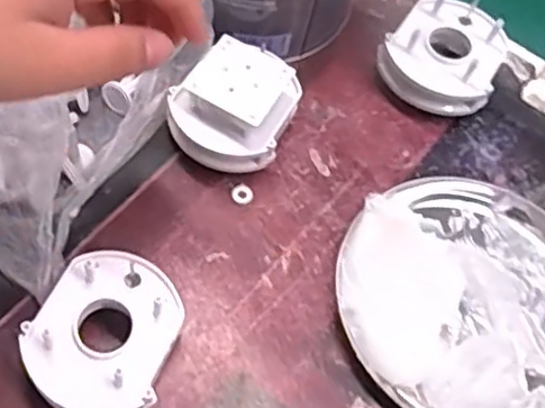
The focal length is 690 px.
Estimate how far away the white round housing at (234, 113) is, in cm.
37.1
